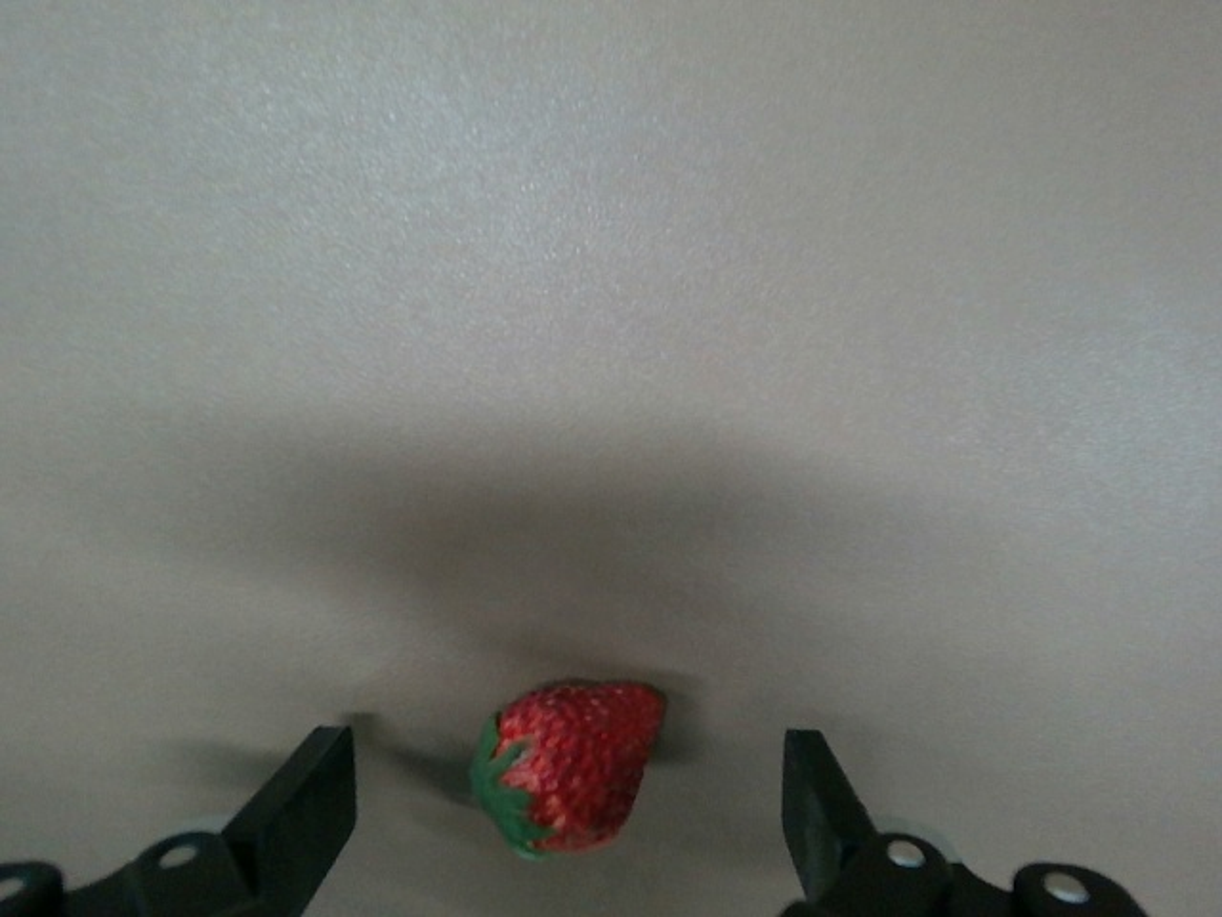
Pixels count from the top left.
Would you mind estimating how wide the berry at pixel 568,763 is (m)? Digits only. 0.033
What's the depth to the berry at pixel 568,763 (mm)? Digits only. 137
